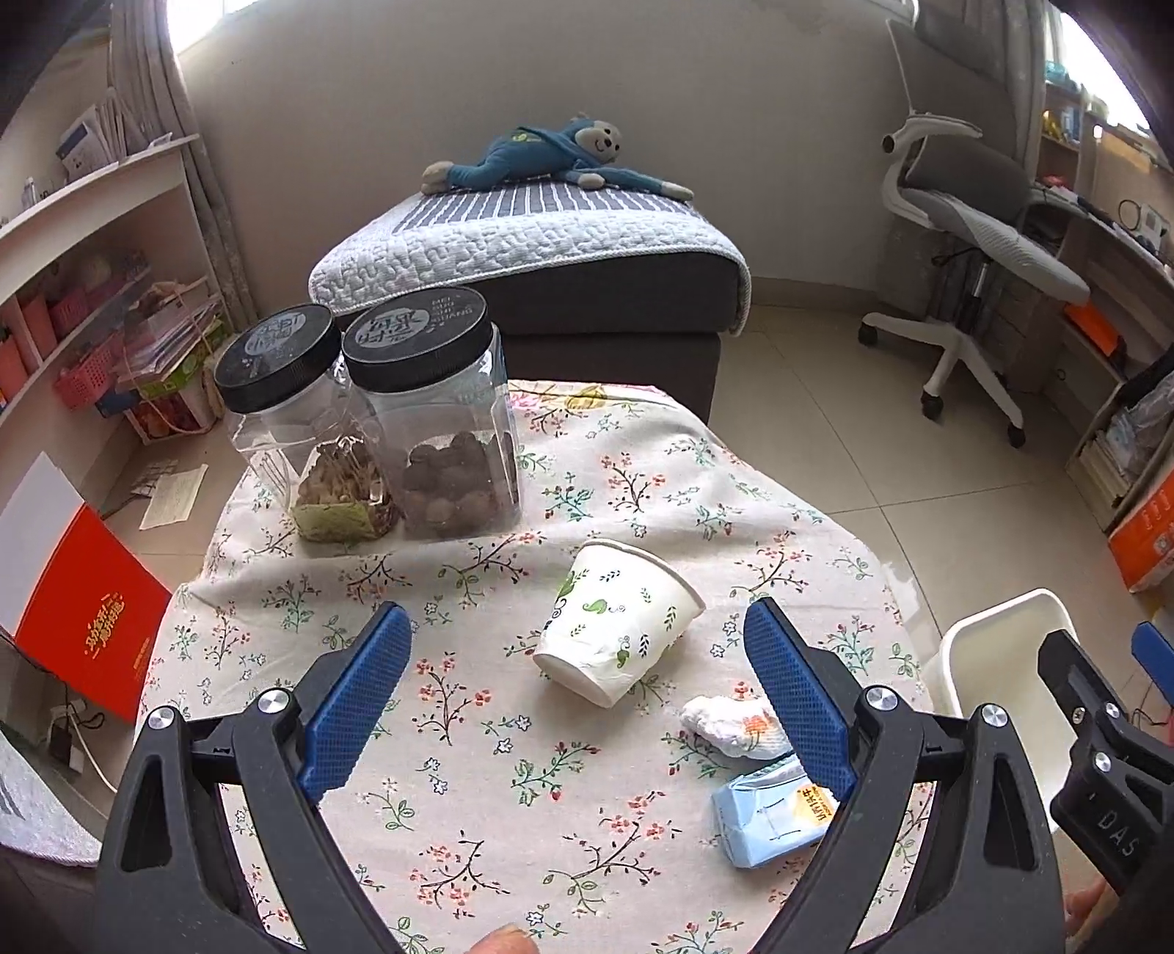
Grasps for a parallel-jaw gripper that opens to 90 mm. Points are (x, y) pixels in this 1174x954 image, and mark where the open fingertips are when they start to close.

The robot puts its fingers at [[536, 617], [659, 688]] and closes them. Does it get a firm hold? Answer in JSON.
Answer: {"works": true}

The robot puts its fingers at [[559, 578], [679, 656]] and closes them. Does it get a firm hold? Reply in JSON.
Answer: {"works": true}

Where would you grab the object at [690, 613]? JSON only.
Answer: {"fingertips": [[561, 572], [654, 680]]}

